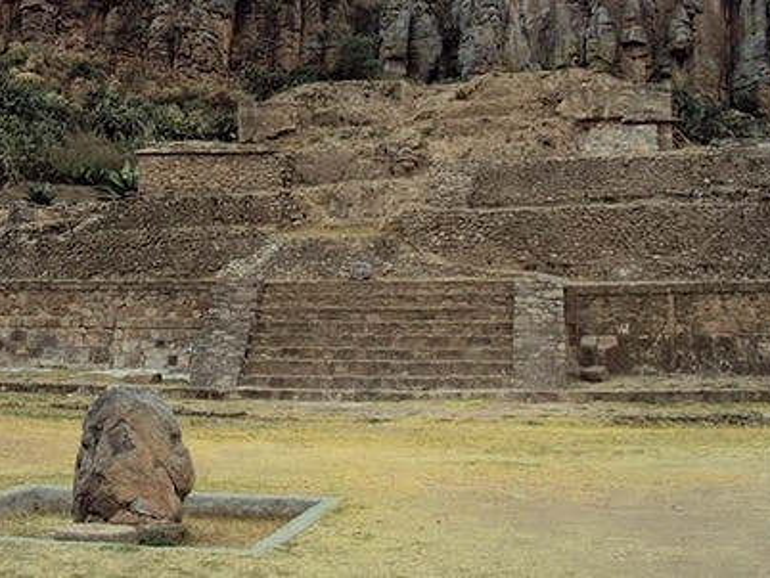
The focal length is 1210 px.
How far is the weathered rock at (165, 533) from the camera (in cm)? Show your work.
Edges: (138, 533), (186, 533)
Actual size ≈ 30.9 cm
Size in pixels = 186 - 138 = 48 px
Distance from the camera = focal length * actual size / size in pixels = 1210 * 30.9 / 48 = 778.9 cm
